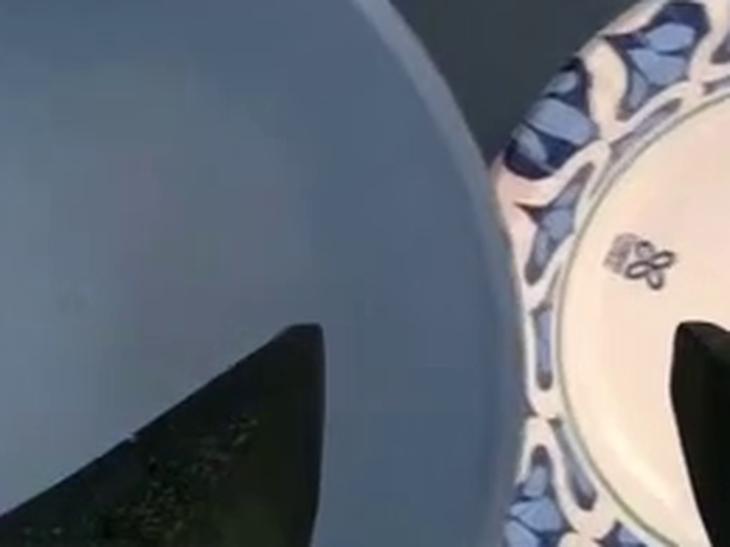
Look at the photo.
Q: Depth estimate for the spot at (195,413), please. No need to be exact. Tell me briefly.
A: About 82 millimetres.
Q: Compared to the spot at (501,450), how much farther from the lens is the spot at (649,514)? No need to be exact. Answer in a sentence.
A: The spot at (649,514) is 96 millimetres farther back.
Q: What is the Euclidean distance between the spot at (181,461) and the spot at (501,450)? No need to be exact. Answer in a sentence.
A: I'd say 62 millimetres.
